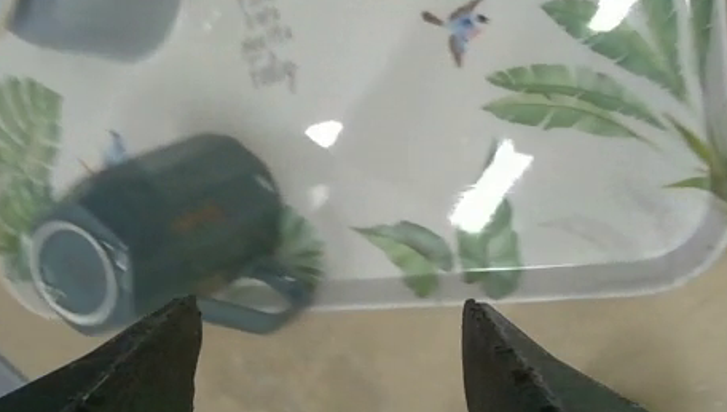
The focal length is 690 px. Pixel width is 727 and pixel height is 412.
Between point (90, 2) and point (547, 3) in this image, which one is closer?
point (547, 3)

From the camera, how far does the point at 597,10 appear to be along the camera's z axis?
0.972 ft

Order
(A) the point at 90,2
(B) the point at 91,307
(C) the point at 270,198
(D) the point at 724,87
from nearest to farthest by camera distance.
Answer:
(D) the point at 724,87, (B) the point at 91,307, (A) the point at 90,2, (C) the point at 270,198

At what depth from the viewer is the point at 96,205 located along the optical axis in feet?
0.947

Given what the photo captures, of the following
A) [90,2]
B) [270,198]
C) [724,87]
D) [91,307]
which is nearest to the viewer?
[724,87]

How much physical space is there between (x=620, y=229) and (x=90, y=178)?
243 mm

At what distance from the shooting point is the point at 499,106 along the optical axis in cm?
32.1

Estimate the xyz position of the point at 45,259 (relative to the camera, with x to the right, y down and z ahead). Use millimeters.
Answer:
(-139, 23, 299)

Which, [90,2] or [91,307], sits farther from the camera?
[90,2]

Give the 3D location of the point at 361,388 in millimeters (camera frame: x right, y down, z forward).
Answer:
(-1, 104, 392)

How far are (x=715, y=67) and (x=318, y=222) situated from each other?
20.4 centimetres

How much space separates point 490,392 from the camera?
0.118m

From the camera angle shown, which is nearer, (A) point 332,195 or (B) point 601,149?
(B) point 601,149

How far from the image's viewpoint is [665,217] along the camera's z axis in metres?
0.305

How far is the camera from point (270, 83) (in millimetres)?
363

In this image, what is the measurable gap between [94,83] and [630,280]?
1.046 ft

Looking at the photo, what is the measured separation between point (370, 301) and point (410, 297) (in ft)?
0.075

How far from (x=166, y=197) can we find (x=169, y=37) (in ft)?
0.385

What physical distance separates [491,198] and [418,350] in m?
0.096

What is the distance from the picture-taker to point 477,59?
320 millimetres

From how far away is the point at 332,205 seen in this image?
1.200ft

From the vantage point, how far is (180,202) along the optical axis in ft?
1.028

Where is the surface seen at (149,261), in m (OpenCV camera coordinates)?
(-0.091, 0.023, 0.291)
